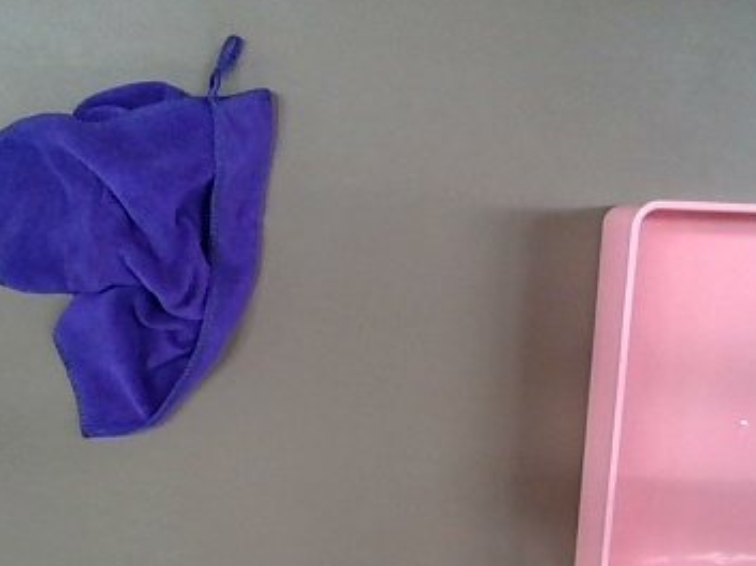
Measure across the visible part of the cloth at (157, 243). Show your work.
Physical span: about 18.7 cm
Edge pixels: (92, 94), (211, 367)
Span in pixels = sqrt((211 - 92)^2 + (367 - 94)^2) = 298 px
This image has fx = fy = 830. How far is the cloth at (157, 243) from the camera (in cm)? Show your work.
Distance = focal length * physical span / span in pixels = 830 * 18.7 / 298 = 52.1 cm
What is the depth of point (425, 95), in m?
0.525
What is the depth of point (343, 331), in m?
0.566
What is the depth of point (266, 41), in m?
0.514
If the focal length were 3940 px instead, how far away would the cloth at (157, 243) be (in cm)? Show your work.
Distance = focal length * physical span / span in pixels = 3940 * 18.7 / 298 = 247.2 cm
